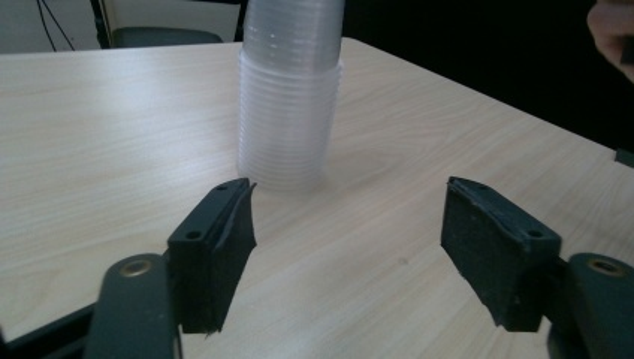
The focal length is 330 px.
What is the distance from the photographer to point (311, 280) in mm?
191

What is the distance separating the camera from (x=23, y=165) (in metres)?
0.230

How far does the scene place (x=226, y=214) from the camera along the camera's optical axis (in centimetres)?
8.1

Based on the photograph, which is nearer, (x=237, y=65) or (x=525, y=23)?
(x=237, y=65)

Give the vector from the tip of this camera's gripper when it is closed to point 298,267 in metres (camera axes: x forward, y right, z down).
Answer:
(0.084, -0.021, 0.046)

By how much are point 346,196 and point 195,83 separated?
247 millimetres

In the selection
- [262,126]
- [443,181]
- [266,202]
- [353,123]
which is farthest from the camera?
[353,123]

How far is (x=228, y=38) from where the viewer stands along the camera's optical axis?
4.966 ft

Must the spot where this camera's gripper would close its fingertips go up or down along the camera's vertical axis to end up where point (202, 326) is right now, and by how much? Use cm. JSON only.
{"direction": "down", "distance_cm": 2.5}

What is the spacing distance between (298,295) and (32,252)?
15.0 cm

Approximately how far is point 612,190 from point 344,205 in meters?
0.292

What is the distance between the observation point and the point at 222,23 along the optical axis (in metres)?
1.471

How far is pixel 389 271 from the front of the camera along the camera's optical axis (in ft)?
0.674

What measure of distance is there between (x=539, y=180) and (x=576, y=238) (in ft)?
0.267

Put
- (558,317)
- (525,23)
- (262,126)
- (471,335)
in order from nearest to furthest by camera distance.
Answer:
(558,317), (471,335), (262,126), (525,23)

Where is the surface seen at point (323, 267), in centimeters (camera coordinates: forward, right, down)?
(20.0, 0.4, 5.4)

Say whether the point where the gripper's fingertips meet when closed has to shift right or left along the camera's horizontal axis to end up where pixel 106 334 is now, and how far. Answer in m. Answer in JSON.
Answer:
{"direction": "left", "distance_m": 0.042}

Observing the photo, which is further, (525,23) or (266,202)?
(525,23)

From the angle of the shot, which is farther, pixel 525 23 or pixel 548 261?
pixel 525 23

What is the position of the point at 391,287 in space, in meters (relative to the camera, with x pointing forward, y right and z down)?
(0.195, 0.044, 0.065)

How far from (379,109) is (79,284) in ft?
1.110

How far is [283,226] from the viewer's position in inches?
8.76

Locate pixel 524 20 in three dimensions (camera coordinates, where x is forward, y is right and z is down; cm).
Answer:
(57.9, 37.2, -28.8)

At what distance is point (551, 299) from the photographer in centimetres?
6.8

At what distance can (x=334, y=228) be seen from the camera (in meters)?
0.228

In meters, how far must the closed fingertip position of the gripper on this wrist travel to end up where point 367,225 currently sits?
0.128

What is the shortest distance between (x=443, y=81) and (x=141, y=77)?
17.41 inches
